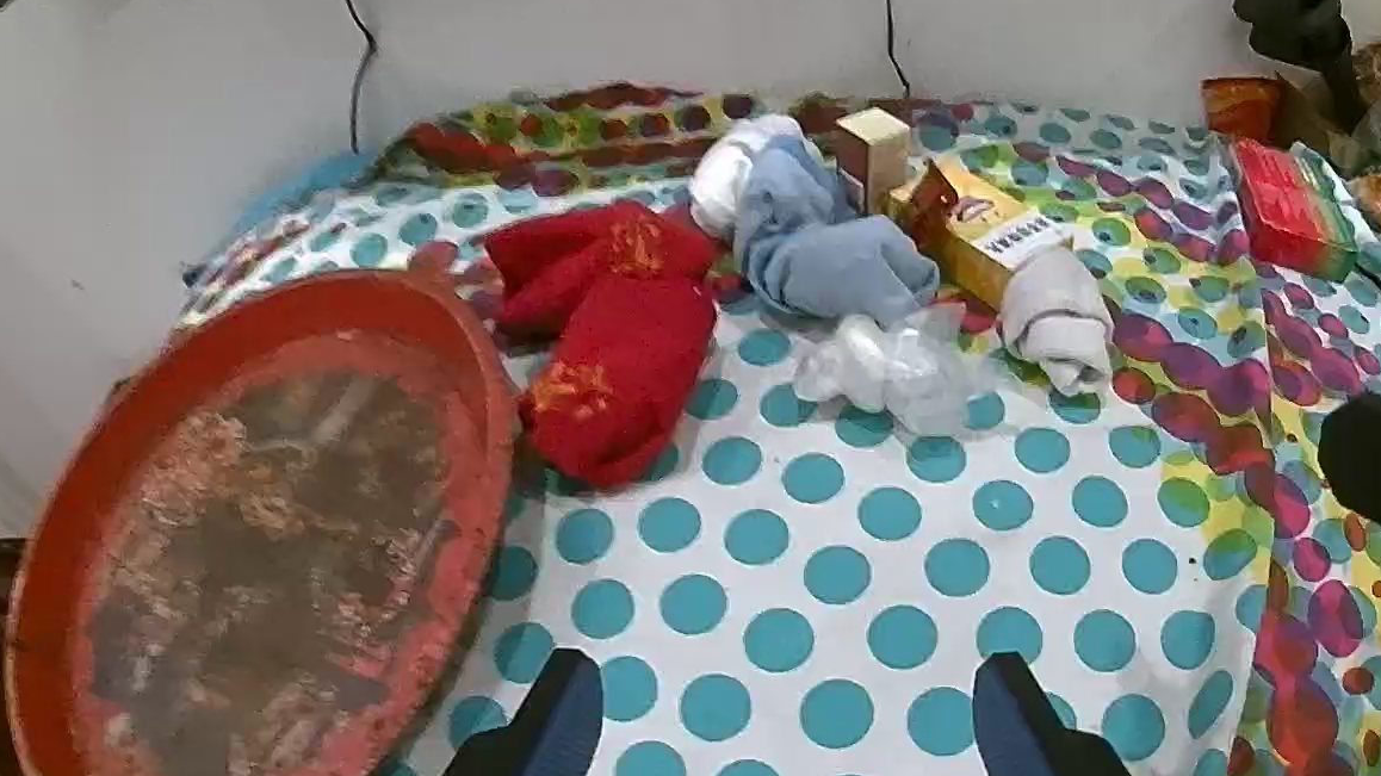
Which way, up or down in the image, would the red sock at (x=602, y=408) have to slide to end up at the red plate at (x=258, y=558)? down
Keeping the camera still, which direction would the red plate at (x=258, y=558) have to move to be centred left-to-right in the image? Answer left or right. right
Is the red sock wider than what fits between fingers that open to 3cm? Yep.
